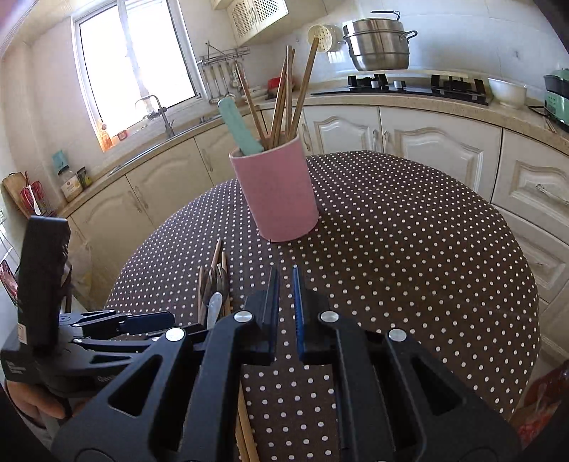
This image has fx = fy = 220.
Prompt: Which half of the picture (left or right) would you mask so that the part of the steel pot located at (378,42) stays visible?
Response: left

Prompt: Which edge of the photo, right or left, is the steel pot located at (378,42) farther from?
Response: left

